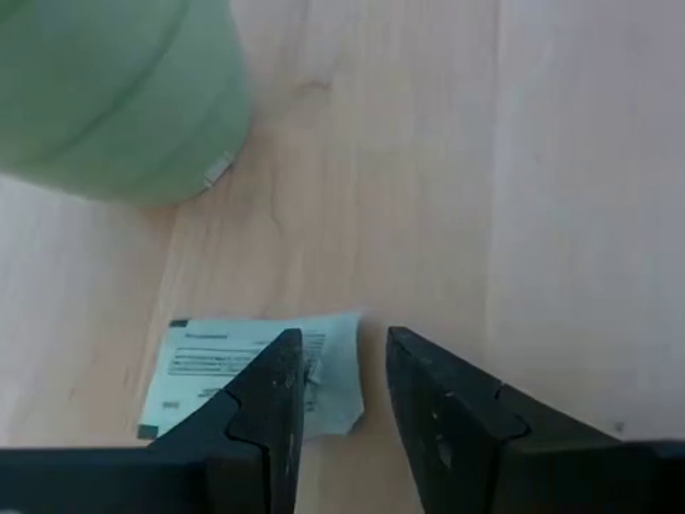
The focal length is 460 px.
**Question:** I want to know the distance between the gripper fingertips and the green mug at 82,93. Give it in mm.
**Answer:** 77 mm

